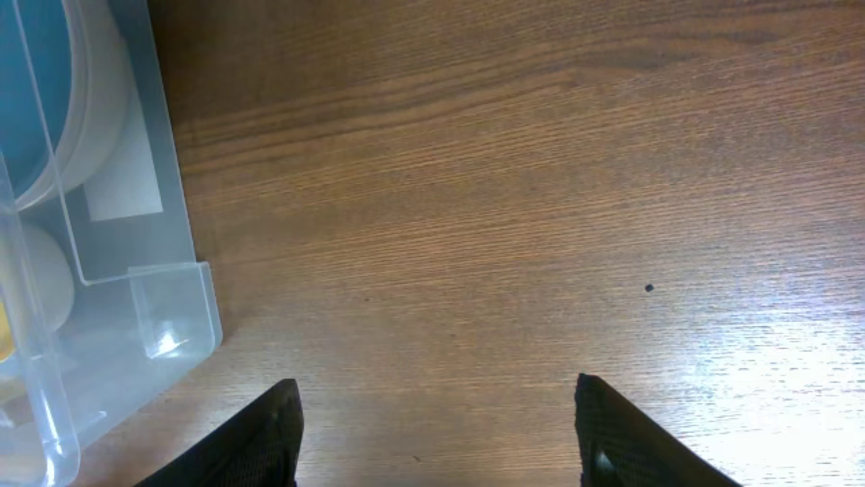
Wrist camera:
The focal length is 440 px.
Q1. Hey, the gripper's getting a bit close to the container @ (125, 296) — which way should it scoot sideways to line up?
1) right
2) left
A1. 2

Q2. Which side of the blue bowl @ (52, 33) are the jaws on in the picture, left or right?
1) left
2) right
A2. 2

